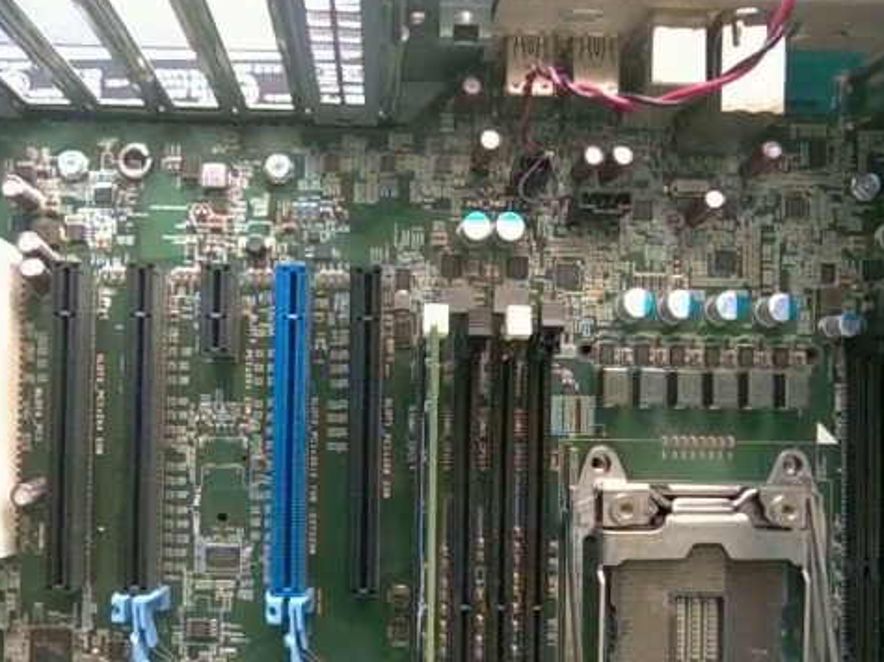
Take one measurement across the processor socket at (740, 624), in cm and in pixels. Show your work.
Actual span ≈ 7.1 cm
Endpoints: (591, 635), (830, 618)
Apparent span = sqrt((830 - 591)^2 + (635 - 618)^2) = 240 px
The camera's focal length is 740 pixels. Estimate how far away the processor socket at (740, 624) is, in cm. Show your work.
Depth = focal length * actual span / apparent span = 740 * 7.1 / 240 = 21.9 cm
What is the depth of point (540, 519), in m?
0.208
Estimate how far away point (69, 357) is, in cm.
19.9
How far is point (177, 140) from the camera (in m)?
0.210
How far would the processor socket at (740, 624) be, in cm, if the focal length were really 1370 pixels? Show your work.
Depth = focal length * actual span / apparent span = 1370 * 7.1 / 240 = 40.5 cm
